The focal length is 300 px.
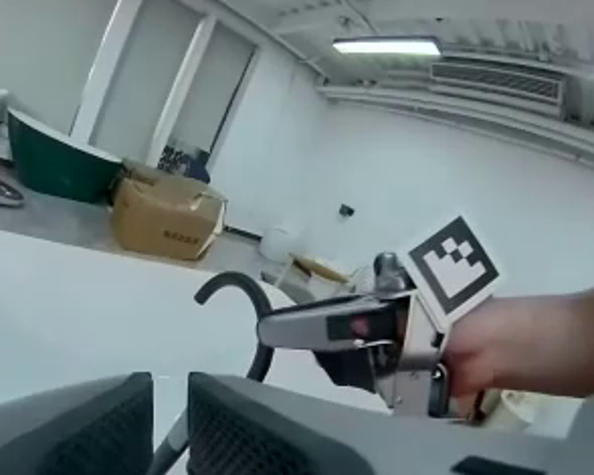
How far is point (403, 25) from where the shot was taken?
2811mm

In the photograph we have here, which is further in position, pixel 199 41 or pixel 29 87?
pixel 199 41

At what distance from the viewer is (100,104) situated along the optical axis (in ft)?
9.027

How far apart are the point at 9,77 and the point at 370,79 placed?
4.485 metres

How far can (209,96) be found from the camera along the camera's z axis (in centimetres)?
369.7

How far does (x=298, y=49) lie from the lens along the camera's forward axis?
381.7 cm

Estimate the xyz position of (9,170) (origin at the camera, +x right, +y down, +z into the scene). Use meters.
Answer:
(-2.853, -0.704, 2.143)

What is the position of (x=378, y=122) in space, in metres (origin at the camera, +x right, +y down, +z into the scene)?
(1.172, -1.527, 4.291)

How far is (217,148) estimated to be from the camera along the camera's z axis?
399.5 centimetres

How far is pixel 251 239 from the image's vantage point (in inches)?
190.26

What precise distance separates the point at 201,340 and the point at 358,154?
381.5 centimetres

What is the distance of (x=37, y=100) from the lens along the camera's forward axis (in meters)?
2.291

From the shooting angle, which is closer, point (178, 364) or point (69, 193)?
point (178, 364)

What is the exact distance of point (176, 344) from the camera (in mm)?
1046

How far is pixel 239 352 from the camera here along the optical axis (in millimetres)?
1290

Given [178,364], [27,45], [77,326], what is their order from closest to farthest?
1. [77,326]
2. [178,364]
3. [27,45]

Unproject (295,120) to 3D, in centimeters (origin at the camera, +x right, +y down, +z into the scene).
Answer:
(5.4, -172.9, 456.5)

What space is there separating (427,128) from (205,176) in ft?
9.266

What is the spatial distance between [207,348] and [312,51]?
13.332 ft

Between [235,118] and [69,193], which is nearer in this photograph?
[69,193]

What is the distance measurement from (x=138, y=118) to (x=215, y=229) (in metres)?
1.871

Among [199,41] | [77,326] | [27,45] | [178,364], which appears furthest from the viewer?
[199,41]

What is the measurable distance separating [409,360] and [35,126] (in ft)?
10.893
